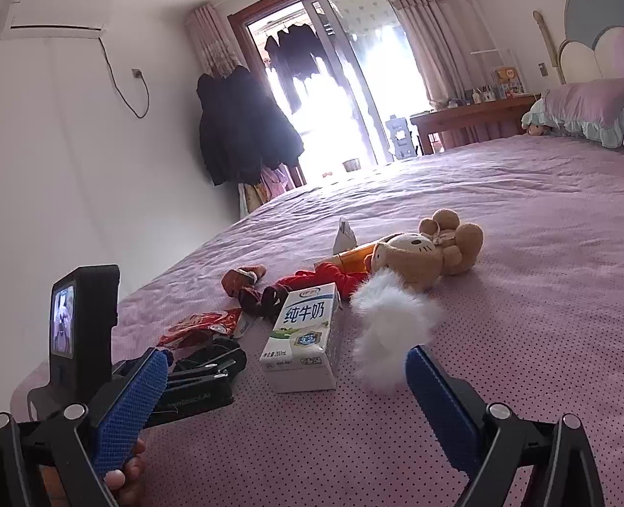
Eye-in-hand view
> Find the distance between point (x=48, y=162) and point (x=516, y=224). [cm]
179.3
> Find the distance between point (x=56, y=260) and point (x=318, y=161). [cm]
242.1
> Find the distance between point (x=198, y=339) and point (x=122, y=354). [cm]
16.4
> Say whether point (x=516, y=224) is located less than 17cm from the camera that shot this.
No.
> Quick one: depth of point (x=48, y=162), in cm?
101.3
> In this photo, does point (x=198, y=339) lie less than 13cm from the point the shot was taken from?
No.
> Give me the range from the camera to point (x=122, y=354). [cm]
36.2
